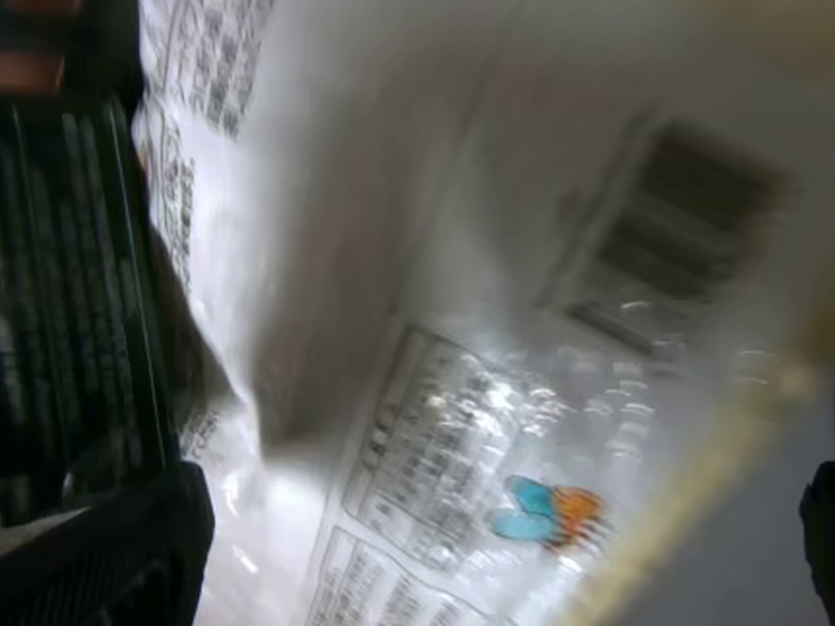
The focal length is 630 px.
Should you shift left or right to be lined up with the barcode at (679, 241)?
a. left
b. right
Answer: b.
